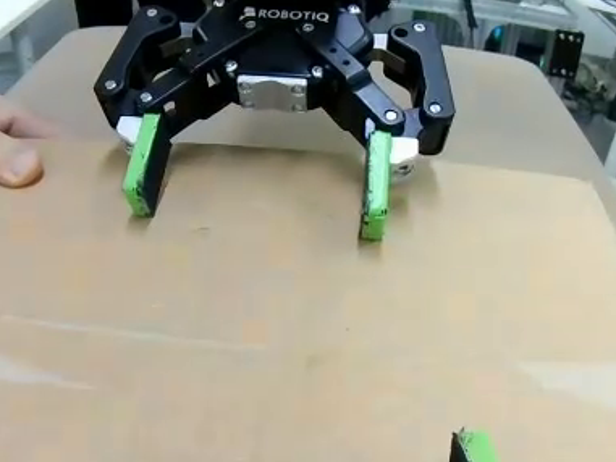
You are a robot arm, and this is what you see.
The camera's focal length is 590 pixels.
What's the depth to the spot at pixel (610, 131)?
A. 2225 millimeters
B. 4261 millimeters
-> A
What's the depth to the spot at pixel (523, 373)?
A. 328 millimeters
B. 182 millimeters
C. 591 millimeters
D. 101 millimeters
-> B
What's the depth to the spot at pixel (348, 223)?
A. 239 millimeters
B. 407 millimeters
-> A
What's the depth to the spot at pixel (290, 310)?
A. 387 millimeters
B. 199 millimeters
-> B
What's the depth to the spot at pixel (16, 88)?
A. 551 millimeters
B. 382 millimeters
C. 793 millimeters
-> A
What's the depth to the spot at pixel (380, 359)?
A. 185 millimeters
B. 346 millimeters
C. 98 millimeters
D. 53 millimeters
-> A
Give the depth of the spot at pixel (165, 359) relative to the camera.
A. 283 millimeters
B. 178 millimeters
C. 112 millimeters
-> B
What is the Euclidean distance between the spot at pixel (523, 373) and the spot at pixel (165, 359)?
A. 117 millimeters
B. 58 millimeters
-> A
